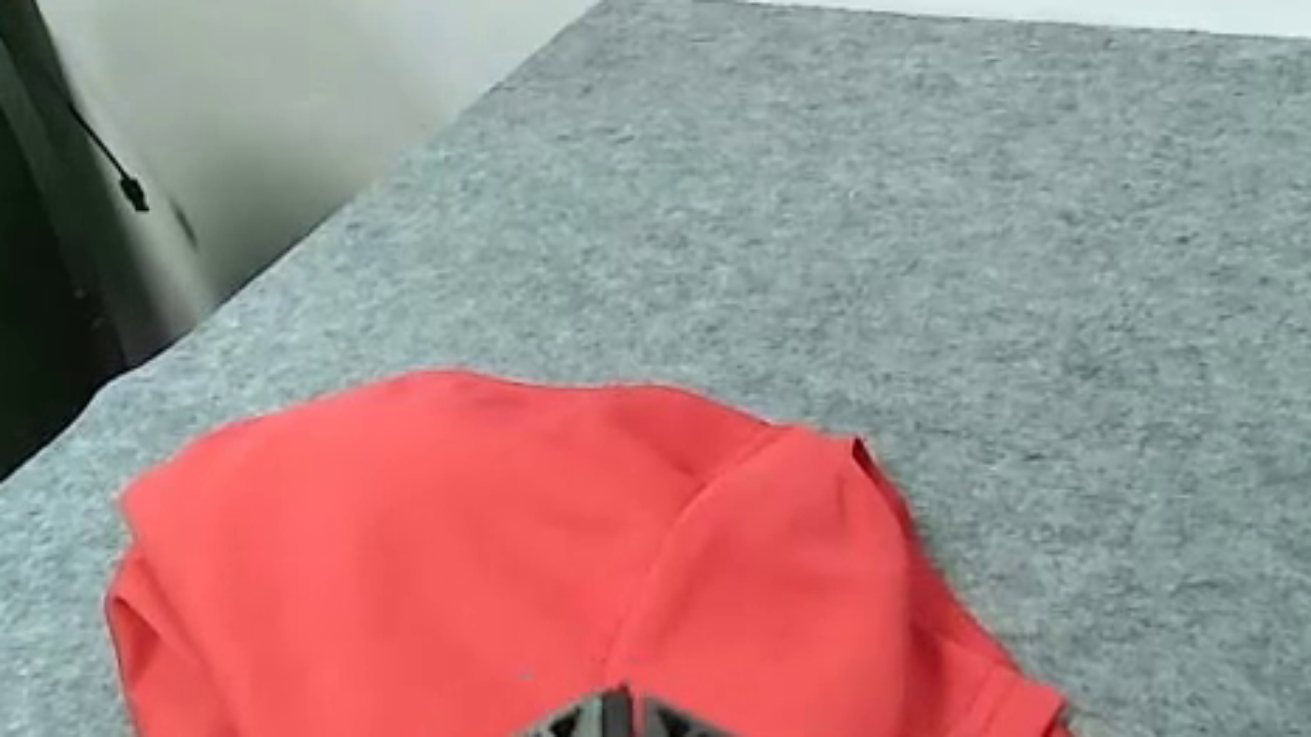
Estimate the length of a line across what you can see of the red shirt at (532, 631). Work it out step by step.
Real size ≈ 23.0 cm
Endpoints: (114, 601), (1017, 667)
Apparent size = √((1017 − 114)² + (667 − 601)²) = 905 px
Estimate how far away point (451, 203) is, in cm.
50.1
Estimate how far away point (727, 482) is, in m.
0.28
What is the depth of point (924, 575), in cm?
30.3
